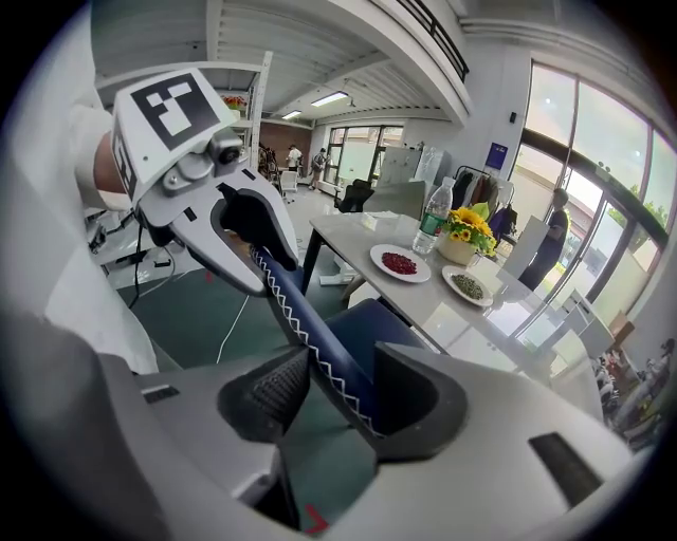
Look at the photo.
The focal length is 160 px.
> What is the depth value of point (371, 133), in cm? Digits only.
378.5
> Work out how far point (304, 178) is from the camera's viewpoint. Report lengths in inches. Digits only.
221.3
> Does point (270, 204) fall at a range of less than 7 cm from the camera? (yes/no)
No.
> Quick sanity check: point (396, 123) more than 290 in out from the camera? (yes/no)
No.
